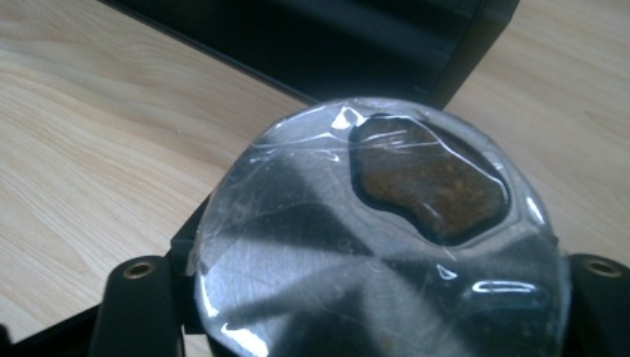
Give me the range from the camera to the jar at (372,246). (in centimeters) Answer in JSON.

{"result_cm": 6.7}

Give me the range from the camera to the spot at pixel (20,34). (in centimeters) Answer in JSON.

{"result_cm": 31.3}

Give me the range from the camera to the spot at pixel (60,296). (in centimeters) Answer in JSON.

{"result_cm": 24.2}

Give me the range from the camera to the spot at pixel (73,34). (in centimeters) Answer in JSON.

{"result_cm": 31.4}

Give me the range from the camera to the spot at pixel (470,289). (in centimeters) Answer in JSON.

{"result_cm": 6.2}

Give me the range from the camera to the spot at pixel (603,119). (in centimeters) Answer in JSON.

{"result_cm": 29.2}

